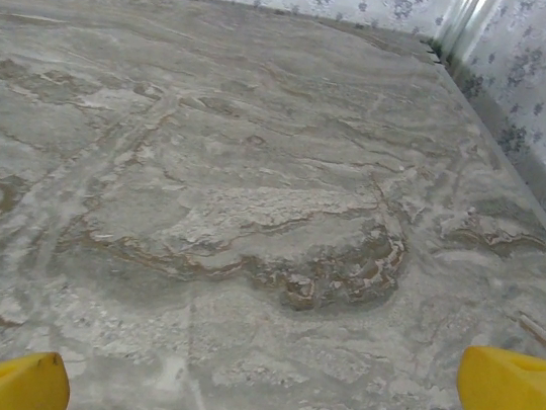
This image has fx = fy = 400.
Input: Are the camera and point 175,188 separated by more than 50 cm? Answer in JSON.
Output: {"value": false}
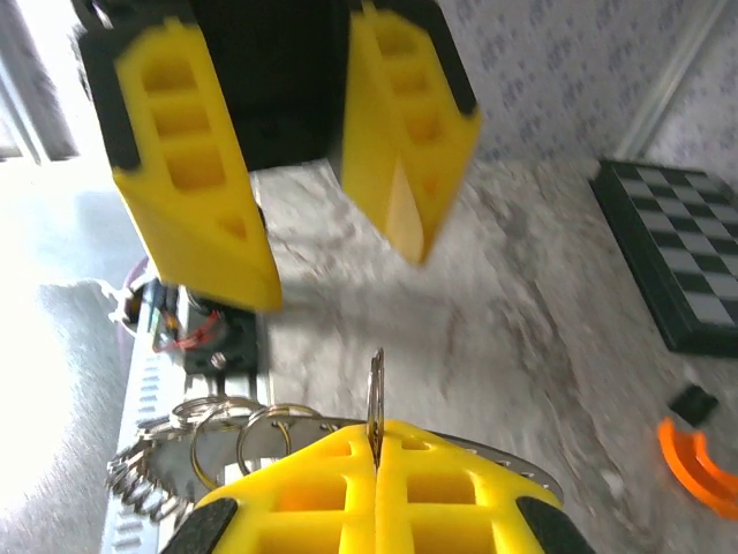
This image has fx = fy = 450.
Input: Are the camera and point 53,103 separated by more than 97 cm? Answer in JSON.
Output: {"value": false}
